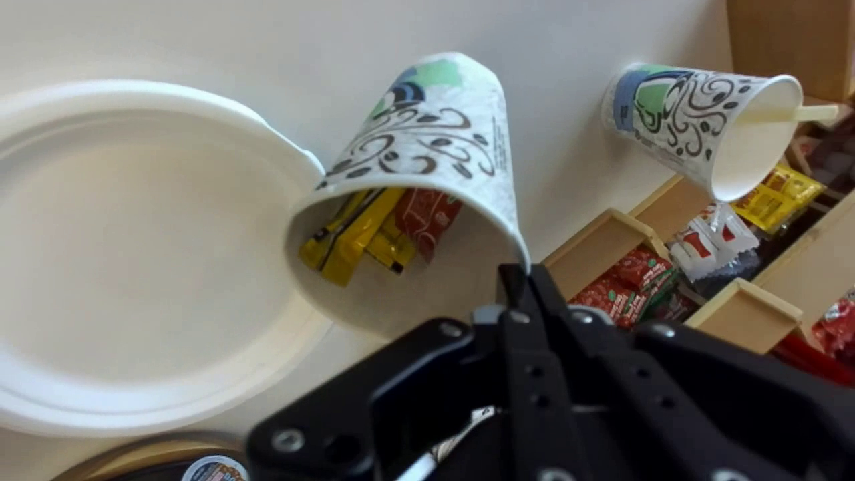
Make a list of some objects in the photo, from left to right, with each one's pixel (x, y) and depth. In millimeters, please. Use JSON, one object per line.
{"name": "white paper plate", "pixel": [145, 285], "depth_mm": 288}
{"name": "red condiment packet", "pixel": [606, 293], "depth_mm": 428}
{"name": "red condiment packet", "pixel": [632, 311], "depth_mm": 423}
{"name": "red condiment packet", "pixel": [640, 269], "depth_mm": 430}
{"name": "red condiment packet", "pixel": [666, 280], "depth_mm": 434}
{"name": "red condiment packet", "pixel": [677, 306], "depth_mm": 438}
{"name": "wooden compartment organizer", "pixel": [794, 291], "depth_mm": 368}
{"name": "wooden stir stick", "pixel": [802, 113], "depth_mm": 324}

